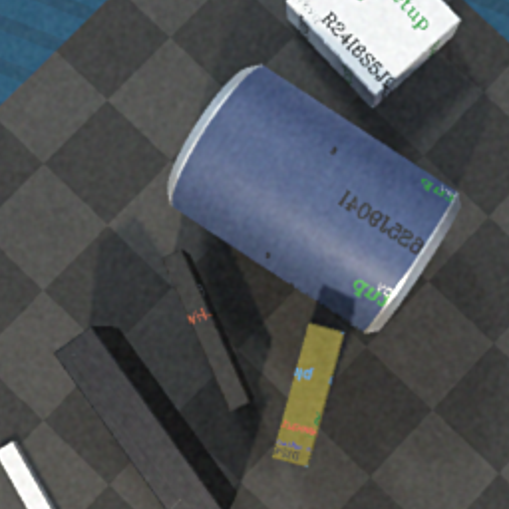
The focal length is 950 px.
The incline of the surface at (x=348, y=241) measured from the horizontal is 17 degrees.
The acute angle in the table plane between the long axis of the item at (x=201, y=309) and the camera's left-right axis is 66 degrees.
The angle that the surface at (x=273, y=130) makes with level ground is 16 degrees.
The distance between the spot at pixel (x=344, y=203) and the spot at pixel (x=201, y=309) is 8.5 centimetres.
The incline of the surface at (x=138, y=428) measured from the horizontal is 0 degrees.
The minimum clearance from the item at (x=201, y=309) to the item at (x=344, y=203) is 1.3 centimetres.
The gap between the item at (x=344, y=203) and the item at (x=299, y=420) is 0.5 centimetres.
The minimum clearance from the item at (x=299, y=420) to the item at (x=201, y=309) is 1.6 centimetres.
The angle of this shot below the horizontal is 84 degrees.
